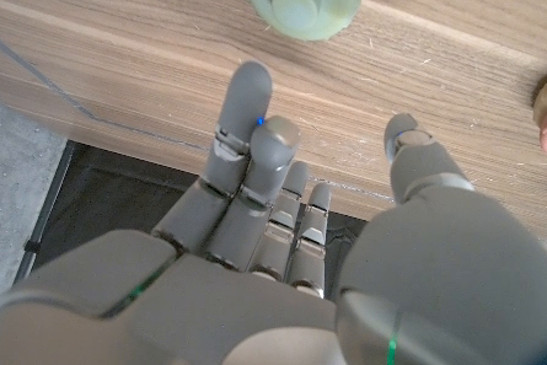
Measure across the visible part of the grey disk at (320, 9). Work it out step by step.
Physical size ≈ 5.5 cm
Opposite edges: (255, 9), (357, 9)
Size in pixels = 357 − 255 = 102 px
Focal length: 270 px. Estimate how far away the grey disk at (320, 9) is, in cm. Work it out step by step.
Distance from the camera = focal length × physical size / size in pixels = 270 × 5.5 / 102 = 14.6 cm
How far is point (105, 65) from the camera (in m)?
0.30
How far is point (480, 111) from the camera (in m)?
0.22
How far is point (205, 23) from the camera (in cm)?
20.4
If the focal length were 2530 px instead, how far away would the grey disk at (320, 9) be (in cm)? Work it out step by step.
Distance from the camera = focal length × physical size / size in pixels = 2530 × 5.5 / 102 = 136.4 cm
